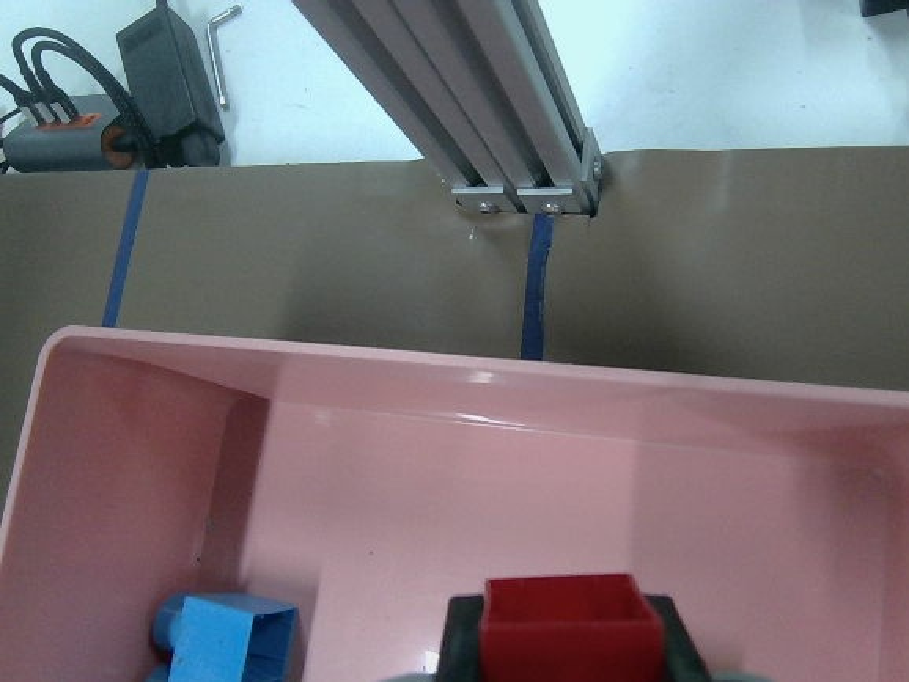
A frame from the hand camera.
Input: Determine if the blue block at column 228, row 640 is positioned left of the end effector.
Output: Yes
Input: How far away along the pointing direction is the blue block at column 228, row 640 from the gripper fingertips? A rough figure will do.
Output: 14 centimetres forward.
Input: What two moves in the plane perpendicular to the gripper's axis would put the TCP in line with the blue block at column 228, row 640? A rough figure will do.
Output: 13 centimetres left and 7 centimetres down.
